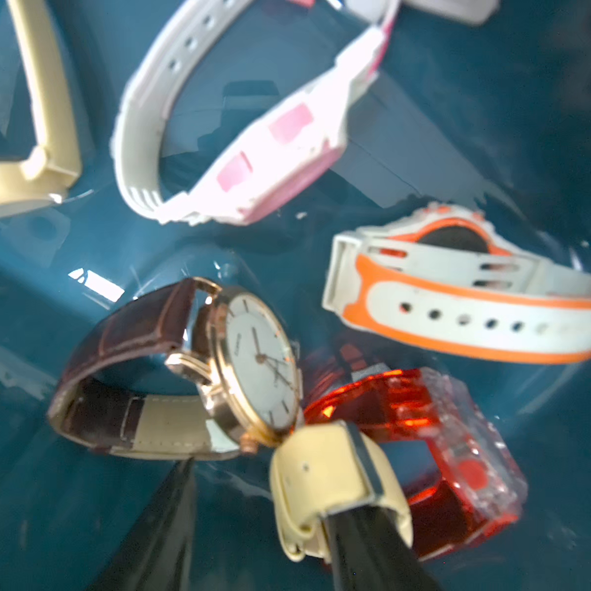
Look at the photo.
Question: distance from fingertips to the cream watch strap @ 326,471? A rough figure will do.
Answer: 0.03 meters.

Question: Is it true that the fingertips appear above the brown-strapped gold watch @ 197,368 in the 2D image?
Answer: No.

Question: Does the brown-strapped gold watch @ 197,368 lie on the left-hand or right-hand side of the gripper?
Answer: Left.

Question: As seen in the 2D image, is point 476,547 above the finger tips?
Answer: No.

